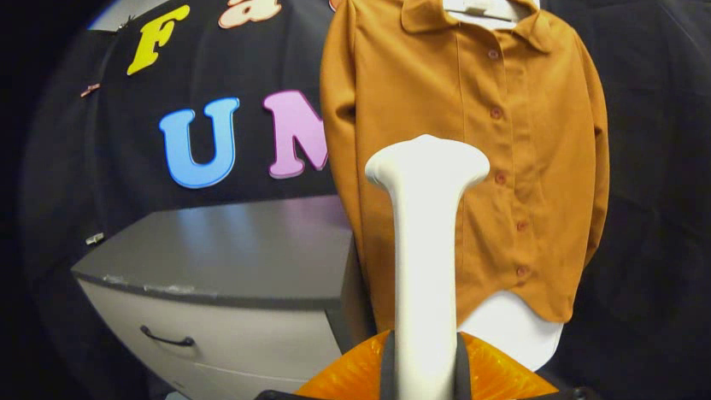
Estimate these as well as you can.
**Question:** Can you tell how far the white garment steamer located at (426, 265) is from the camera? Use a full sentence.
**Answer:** The depth at the white garment steamer located at (426, 265) is 12.7cm.

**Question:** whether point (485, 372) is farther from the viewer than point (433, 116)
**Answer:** No.

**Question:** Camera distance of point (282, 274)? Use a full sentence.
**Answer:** In camera coordinates, point (282, 274) has a depth of 26.2cm.

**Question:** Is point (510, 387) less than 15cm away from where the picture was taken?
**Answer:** Yes.

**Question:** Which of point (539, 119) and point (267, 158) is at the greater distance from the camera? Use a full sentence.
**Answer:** Between point (539, 119) and point (267, 158), the one lying at greater depth is point (267, 158).

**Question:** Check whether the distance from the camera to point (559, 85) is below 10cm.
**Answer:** No.

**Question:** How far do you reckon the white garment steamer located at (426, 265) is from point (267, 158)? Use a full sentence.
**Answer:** The estimated distance from point (267, 158) to the white garment steamer located at (426, 265) is 81.5cm.

